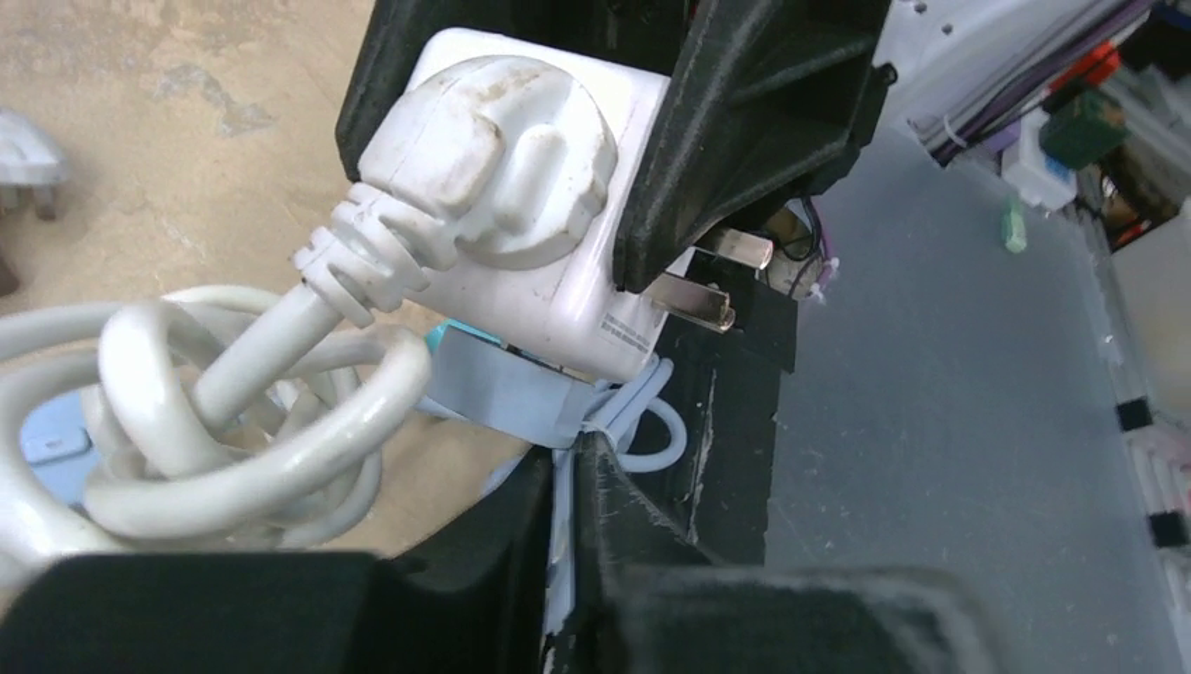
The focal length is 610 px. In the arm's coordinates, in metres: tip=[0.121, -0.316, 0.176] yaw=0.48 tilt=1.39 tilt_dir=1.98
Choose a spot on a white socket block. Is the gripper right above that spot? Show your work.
White socket block: at (552, 308)
Going straight down, the gripper lands at: (572, 441)
Offset right in the picture ~ -0.023 m
Offset up in the picture ~ 0.002 m
Picture right, in the arm's axes = (cos(yaw), sin(yaw)) = (cos(0.48), sin(0.48)) = (0.887, 0.462)
Picture up, in the arm's axes = (-sin(yaw), cos(yaw)) = (-0.462, 0.887)
Move = offset right * picture right + offset up * picture up = -0.023 * (0.887, 0.462) + 0.002 * (-0.462, 0.887) = (-0.021, -0.009) m
New position = tip + move = (0.121, -0.316) + (-0.021, -0.009) = (0.100, -0.325) m
Length of the move = sqrt((-0.021)**2 + (-0.009)**2) = 0.023 m
Lined up (within 0.02 m)? 0.023 >= 0.02, so no
